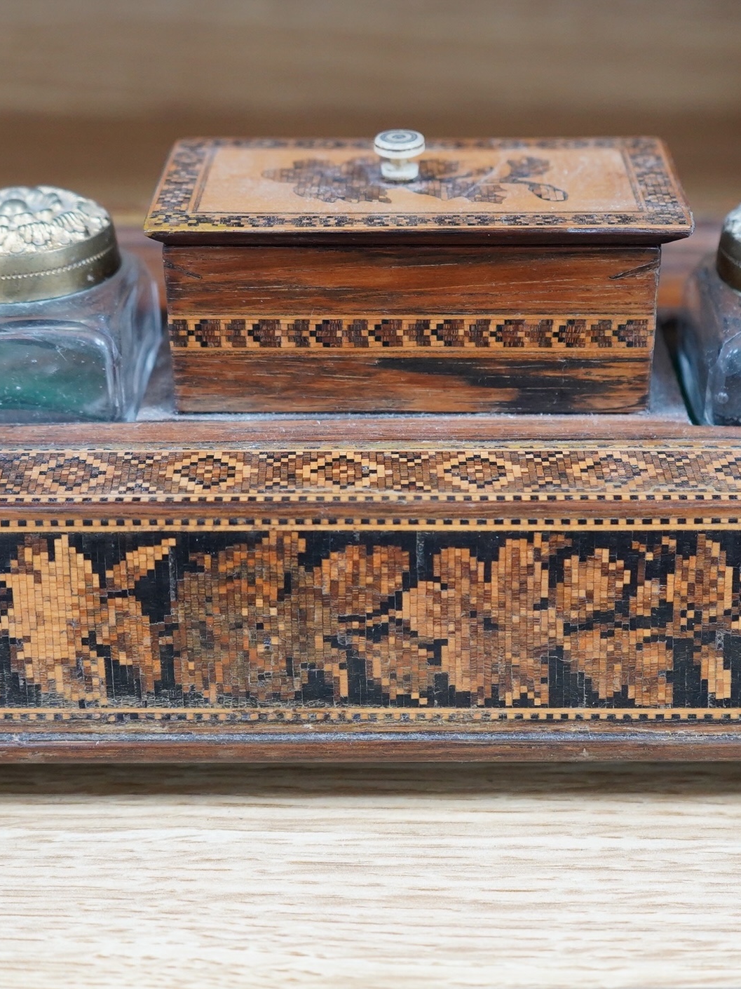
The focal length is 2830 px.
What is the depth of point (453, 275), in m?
0.55
